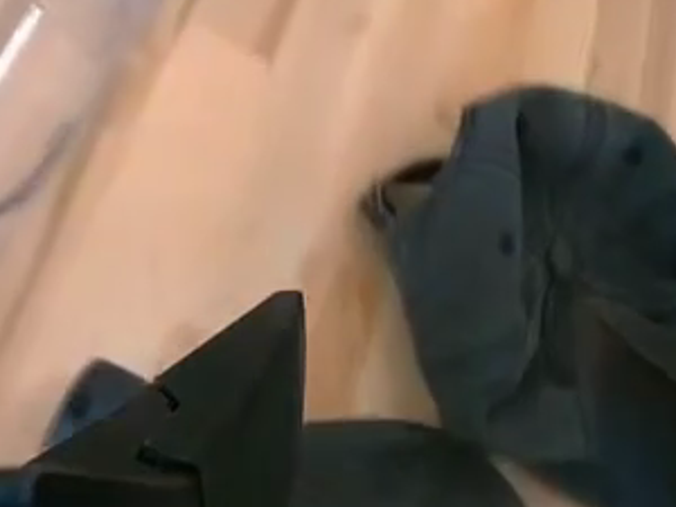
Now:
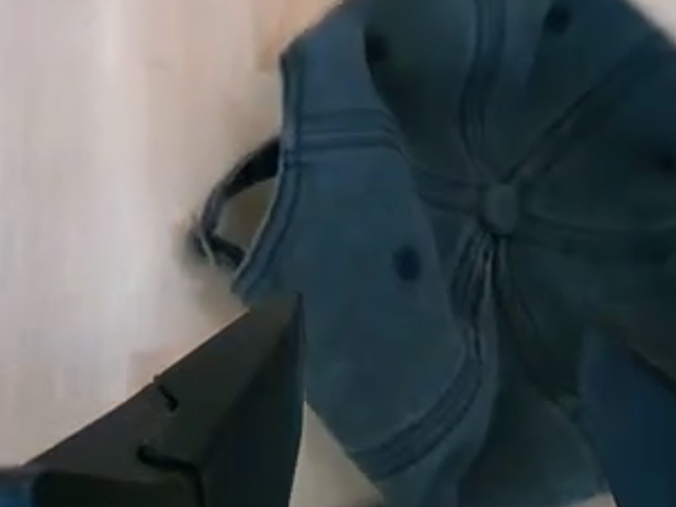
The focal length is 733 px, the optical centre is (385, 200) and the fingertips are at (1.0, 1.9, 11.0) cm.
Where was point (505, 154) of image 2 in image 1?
[575, 228]
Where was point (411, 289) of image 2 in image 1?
[504, 260]
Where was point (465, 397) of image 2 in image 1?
[511, 350]
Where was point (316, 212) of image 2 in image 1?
[461, 197]
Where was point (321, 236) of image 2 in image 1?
[459, 211]
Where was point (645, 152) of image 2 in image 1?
[667, 260]
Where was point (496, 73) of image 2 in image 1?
[584, 172]
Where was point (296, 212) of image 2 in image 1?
[446, 195]
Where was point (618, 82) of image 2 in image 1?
[662, 208]
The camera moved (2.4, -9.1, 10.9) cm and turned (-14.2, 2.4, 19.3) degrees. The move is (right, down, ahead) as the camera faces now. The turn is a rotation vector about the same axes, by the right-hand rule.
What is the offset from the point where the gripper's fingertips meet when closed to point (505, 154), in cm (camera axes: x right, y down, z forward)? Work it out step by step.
In image 1: (575, 228)
Lens distortion: small
Corrected for the turn = (575, 228) rotated by (14.2, -2.4, -19.3) degrees = (516, -13)
Disparity in y = -13 − 154 = -167 px
Pixels from centre = -13 − 200 = -213 px
Depth = (focal length × move down − pixels from centre × move ahead) / disparity = (733 × (-9.1) − (-213) × 10.9) / (-167) = (-6670.3 − (-2321.7)) / (-167) = -4348.6 / (-167) = 26.0 cm
Right of the camera = (x − centre x) × depth / focal length = (505 − 385) × 26.0 / 733 = 4.3 cm
Down from the camera = (y − centre y) × depth / focal length = (154 − 200) × 26.0 / 733 = -1.6 cm
From the fingertips = (right, down, depth) − fingertips = (4.3, -1.6, 26.0) − (1.0, 1.9, 11.0) = (3.3, -3.5, 15.0) cm
Between the fingers? no
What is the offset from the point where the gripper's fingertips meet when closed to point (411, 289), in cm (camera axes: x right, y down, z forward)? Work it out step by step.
In image 1: (504, 260)
Lens distortion: small
Corrected for the turn = (504, 260) rotated by (14.2, -2.4, -19.3) degrees = (457, 42)
Disparity in y = 42 − 289 = -247 px
Pixels from centre = 42 − 200 = -158 px
Depth = (focal length × move down − pixels from centre × move ahead) / disparity = (733 × (-9.1) − (-158) × 10.9) / (-247) = (-6670.3 − (-1722.2)) / (-247) = -4948.1 / (-247) = 20.0 cm
Right of the camera = (x − centre x) × depth / focal length = (411 − 385) × 20.0 / 733 = 0.7 cm
Down from the camera = (y − centre y) × depth / focal length = (289 − 200) × 20.0 / 733 = 2.4 cm
From the fingertips = (right, down, depth) − fingertips = (0.7, 2.4, 20.0) − (1.0, 1.9, 11.0) = (-0.3, 0.5, 9.0) cm
Between the fingers? no
